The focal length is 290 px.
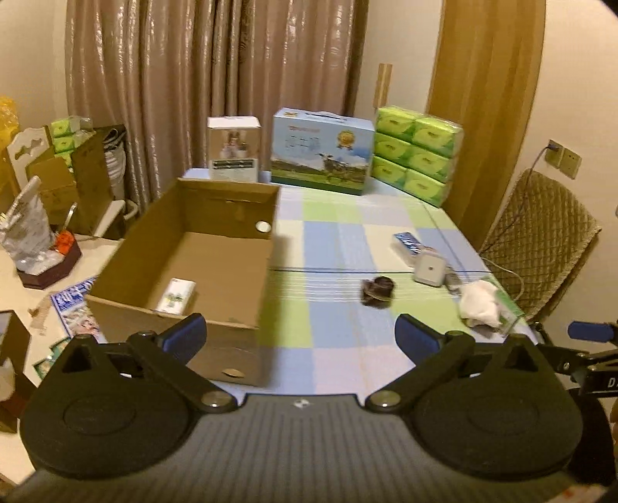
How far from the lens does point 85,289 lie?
0.627 m

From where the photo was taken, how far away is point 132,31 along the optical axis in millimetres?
1058

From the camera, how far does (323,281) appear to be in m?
0.532

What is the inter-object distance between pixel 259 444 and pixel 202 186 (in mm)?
549

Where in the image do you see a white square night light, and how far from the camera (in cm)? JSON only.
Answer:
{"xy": [429, 269], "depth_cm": 53.9}

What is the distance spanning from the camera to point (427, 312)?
485 millimetres

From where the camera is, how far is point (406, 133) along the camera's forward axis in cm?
78.4

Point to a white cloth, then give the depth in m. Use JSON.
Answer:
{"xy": [479, 304], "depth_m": 0.439}

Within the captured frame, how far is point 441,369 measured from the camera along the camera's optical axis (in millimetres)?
70

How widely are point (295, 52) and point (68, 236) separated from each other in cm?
140.0

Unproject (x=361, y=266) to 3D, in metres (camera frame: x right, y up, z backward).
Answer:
(0.122, -0.039, -0.576)

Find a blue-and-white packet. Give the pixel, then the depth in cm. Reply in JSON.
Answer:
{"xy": [408, 241], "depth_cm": 60.8}

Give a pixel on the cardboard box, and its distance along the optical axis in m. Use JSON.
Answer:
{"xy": [232, 310], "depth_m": 0.451}

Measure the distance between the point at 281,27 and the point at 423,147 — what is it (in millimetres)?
1098

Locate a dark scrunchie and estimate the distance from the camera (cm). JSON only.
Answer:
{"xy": [377, 291], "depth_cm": 47.7}

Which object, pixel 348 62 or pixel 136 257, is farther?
pixel 348 62

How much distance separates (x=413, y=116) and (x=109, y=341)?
895mm

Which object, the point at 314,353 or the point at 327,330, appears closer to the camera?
the point at 314,353

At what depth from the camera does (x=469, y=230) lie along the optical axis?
1.118 m

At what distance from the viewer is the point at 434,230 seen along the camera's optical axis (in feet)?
2.367

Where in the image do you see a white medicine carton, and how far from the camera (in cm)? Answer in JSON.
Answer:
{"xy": [177, 295], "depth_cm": 42.3}

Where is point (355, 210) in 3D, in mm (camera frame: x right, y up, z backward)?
(142, 95, -756)

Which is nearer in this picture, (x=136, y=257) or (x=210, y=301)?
(x=136, y=257)
